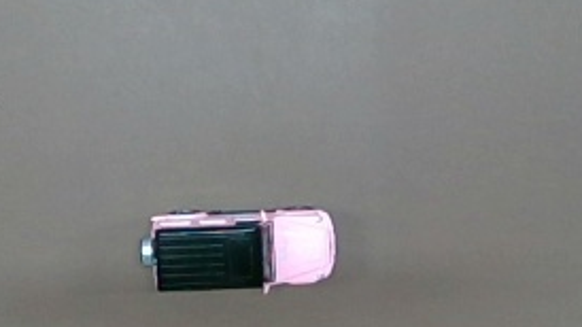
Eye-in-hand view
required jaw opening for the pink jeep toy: 51 mm
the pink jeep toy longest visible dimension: 130 mm
